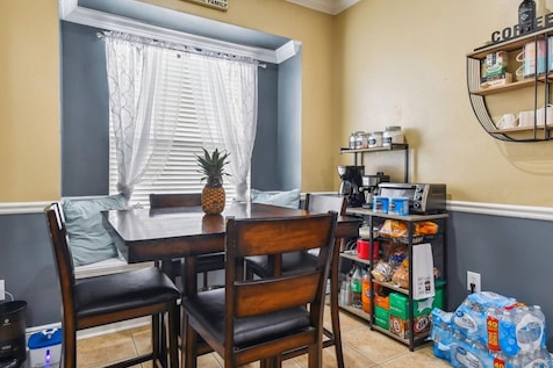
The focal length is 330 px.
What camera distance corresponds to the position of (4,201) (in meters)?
2.13

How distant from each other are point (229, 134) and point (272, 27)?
1.12 metres

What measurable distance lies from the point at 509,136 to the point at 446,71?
68cm

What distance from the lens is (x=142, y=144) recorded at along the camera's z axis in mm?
2918

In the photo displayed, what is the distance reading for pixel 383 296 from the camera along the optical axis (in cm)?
253

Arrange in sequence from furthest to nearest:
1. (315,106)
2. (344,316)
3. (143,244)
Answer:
(315,106) → (344,316) → (143,244)

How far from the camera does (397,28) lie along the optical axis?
2913 millimetres

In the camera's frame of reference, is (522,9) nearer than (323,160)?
Yes

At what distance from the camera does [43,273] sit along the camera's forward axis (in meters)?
2.24

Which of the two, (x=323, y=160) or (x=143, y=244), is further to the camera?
(x=323, y=160)

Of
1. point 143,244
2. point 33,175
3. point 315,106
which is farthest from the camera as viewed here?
point 315,106

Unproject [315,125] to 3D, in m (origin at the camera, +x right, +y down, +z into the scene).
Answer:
(0.41, -0.62, 3.54)

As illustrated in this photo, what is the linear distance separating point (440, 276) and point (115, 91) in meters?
2.99

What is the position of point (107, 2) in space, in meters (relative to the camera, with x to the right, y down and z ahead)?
(-1.36, -1.45, 2.60)

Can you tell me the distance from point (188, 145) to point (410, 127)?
204 centimetres

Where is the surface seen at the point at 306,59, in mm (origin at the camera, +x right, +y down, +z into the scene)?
(303, -1298, 3467)

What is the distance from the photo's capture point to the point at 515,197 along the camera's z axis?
2.16 meters

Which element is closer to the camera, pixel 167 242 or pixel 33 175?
pixel 167 242

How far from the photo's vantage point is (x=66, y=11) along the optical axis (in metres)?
2.59

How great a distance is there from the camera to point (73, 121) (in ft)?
9.01

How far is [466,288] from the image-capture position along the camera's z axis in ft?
7.89

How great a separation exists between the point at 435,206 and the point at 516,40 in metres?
1.13

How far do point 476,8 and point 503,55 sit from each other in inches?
17.0
